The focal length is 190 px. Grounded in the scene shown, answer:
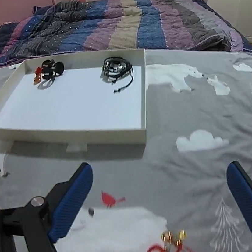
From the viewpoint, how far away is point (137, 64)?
416 millimetres

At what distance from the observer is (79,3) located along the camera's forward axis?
1467 millimetres

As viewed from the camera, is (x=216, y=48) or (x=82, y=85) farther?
(x=216, y=48)

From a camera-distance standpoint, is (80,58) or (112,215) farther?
(80,58)

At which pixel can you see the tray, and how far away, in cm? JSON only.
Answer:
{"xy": [61, 135], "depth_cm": 27.0}

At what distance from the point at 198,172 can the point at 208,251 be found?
0.359 feet

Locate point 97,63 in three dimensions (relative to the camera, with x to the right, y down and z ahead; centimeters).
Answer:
(-7.1, -14.6, 42.6)

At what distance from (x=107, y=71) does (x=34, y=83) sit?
0.19m

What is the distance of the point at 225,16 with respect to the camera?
5.812 ft

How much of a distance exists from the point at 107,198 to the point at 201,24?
1.35 metres

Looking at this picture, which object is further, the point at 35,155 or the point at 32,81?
the point at 32,81

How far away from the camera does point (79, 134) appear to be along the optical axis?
0.870ft

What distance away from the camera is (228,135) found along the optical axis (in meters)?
0.27

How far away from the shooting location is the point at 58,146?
0.939 feet

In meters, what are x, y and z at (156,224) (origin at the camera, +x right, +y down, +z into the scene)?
(0.032, 0.116, 0.197)

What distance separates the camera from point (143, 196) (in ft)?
0.73

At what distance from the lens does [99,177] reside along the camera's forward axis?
24.7 cm

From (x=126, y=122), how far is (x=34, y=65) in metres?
0.33
